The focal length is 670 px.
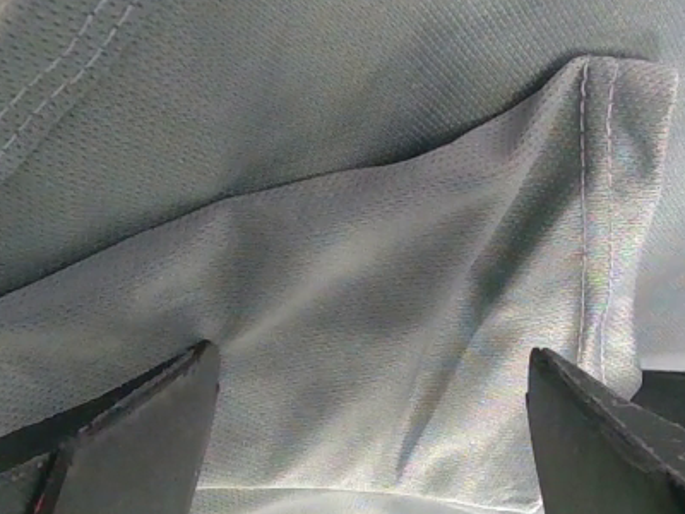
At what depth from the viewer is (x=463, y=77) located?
4.90 inches

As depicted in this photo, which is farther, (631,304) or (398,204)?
(631,304)

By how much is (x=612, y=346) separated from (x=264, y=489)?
0.341ft

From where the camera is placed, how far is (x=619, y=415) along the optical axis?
0.321 ft

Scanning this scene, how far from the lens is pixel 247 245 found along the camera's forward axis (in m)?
0.128

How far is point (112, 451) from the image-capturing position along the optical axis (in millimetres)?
100

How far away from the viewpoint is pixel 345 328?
154 millimetres

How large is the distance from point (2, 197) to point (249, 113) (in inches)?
1.56

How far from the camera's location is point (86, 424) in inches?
3.88

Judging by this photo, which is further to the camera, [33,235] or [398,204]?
[398,204]

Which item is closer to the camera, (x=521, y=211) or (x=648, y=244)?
(x=521, y=211)

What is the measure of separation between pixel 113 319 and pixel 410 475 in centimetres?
11.0

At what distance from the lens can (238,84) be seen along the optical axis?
10.9 cm

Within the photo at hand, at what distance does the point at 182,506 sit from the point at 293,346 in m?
0.041

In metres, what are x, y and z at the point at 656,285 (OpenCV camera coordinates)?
(0.095, 0.008, 0.195)

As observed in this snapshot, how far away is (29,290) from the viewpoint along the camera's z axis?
11.6cm

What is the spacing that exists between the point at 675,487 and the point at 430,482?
0.138 metres

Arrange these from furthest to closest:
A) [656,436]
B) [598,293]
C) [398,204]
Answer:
[598,293] > [398,204] > [656,436]

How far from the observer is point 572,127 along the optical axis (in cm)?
13.6

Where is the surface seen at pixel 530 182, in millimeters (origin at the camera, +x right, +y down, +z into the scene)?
(40, -16, 142)

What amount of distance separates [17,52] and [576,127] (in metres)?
0.102

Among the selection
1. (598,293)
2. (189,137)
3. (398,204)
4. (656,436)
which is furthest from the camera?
(598,293)

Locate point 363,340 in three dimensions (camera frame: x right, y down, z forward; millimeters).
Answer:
(5, 20, 159)
